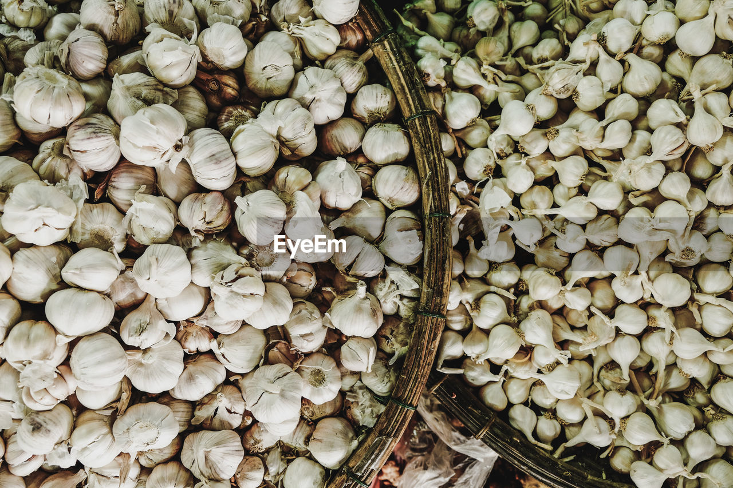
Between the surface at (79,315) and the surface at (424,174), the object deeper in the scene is the surface at (424,174).
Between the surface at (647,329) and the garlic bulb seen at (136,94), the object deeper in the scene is the surface at (647,329).
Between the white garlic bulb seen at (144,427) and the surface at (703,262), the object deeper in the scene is the surface at (703,262).
